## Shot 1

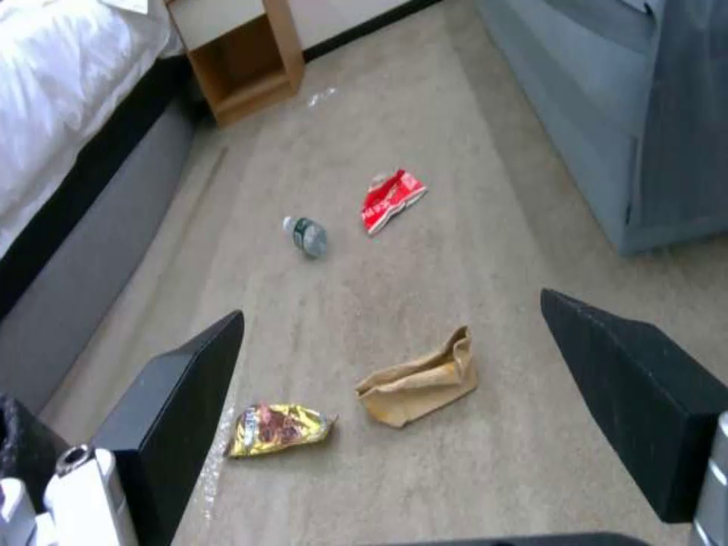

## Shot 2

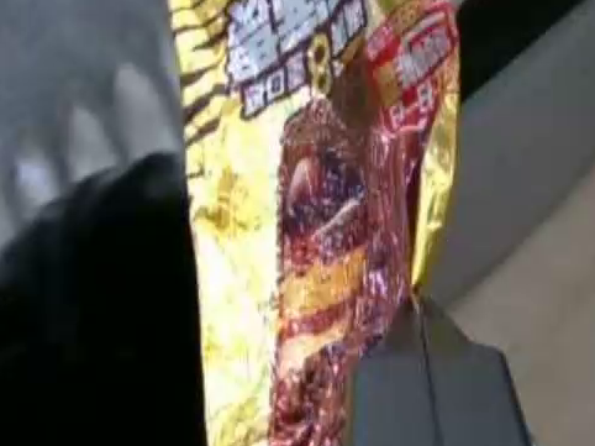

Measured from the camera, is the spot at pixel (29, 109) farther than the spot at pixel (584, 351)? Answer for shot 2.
no
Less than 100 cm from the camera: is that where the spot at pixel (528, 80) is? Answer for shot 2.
yes
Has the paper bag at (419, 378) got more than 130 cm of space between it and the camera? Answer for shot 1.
no
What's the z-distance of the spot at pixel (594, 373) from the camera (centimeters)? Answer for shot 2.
roughly 64.1 cm
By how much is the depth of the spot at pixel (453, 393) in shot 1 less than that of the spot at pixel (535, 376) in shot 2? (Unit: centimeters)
13.1 cm
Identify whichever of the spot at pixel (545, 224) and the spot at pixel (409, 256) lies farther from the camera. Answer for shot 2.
the spot at pixel (545, 224)
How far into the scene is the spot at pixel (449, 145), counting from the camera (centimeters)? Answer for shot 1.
roughly 99.2 cm
